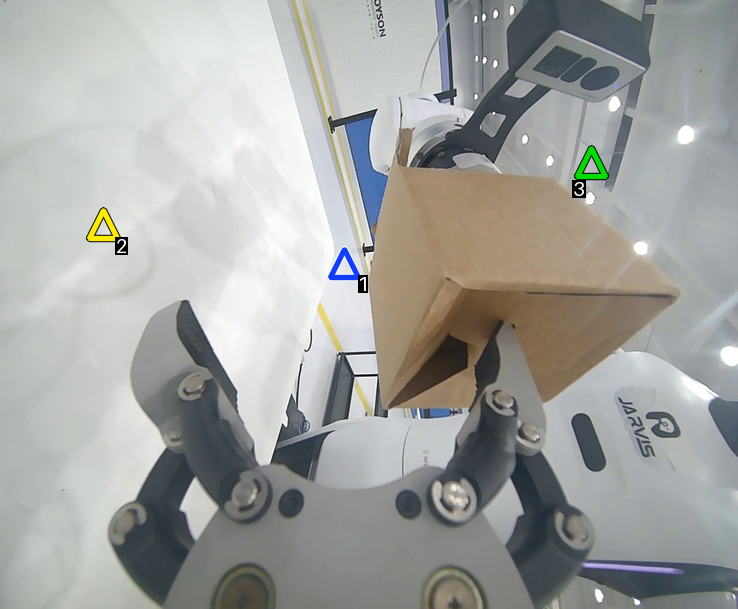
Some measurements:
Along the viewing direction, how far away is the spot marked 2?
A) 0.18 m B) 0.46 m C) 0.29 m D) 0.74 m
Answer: A) 0.18 m
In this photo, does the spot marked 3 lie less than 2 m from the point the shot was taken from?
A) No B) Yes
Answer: A) No
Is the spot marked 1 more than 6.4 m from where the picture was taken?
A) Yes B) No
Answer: B) No
